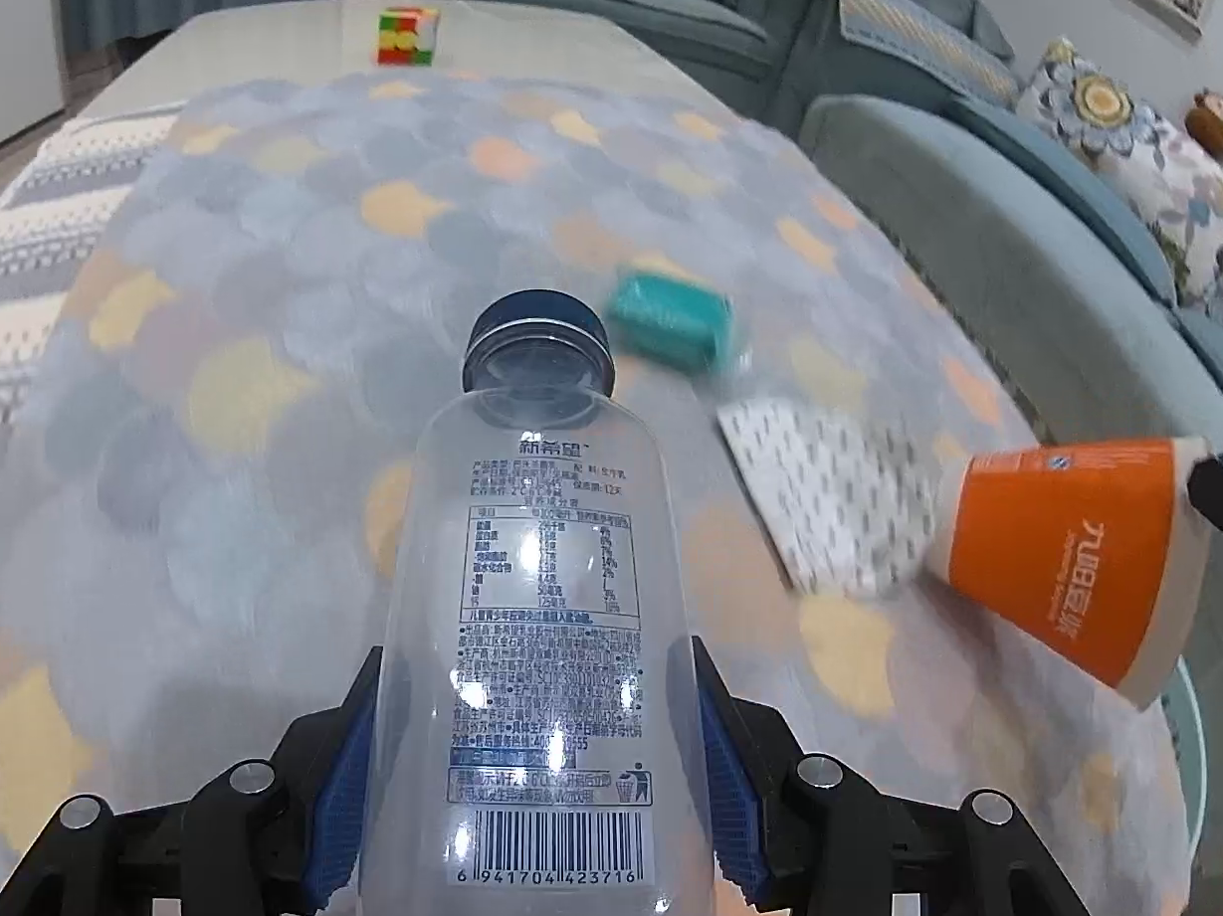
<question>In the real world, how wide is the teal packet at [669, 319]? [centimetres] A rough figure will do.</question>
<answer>6 centimetres, roughly.</answer>
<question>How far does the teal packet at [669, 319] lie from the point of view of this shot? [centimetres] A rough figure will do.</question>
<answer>Close to 24 centimetres.</answer>
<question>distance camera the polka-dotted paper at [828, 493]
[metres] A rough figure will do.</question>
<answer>Estimated at 0.23 metres.</answer>
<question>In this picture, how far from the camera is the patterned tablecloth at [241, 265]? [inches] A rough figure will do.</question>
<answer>Looks like 10 inches.</answer>
